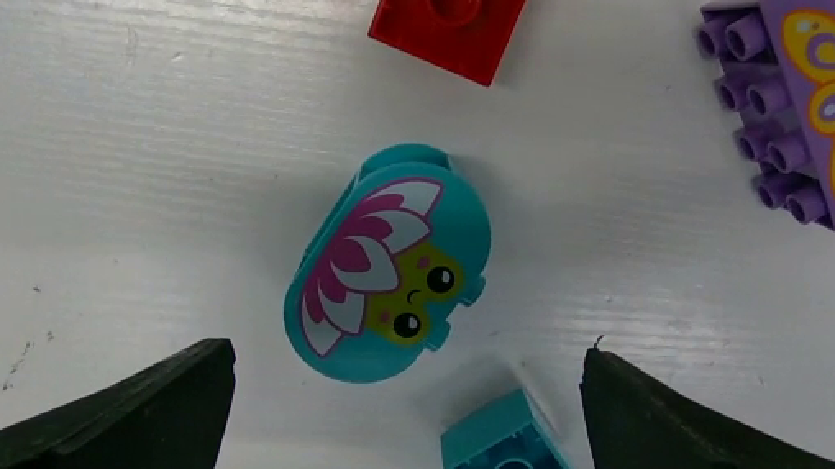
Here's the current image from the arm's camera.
The answer for where the purple butterfly brick at (799, 107) is vertically in the image relative to the small square teal brick at (511, 461) is up.
direction to move the purple butterfly brick at (799, 107) to reach the rounded teal brick at (386, 287), left or right: left
Given the location of the small square teal brick at (511, 461), the move that brings the rounded teal brick at (386, 287) there in camera terms is 35 mm to the right, 52 mm down and 33 mm forward.
